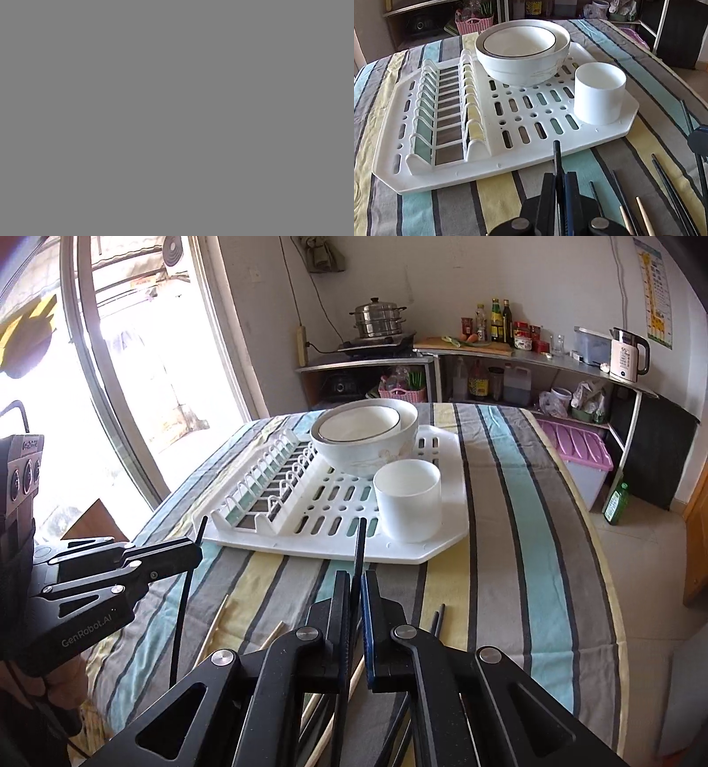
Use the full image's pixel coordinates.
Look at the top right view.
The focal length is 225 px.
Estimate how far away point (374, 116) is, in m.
0.31
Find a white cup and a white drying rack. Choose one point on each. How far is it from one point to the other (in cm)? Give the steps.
White cup: pixel (600, 93), depth ≈ 26.5 cm
White drying rack: pixel (524, 158), depth ≈ 25.9 cm
Offset in the image plane ≈ 11.8 cm
Depth offset = 26.5 − 25.9 = 0.6 cm
Straight-line distance = √(offset in the image plane² + depth offset²) = √(11.8² + 0.6²) = 11.8 cm
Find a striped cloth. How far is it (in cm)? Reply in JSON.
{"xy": [452, 216], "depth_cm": 21.0}
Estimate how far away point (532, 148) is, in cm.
27.2
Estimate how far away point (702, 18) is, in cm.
151.9
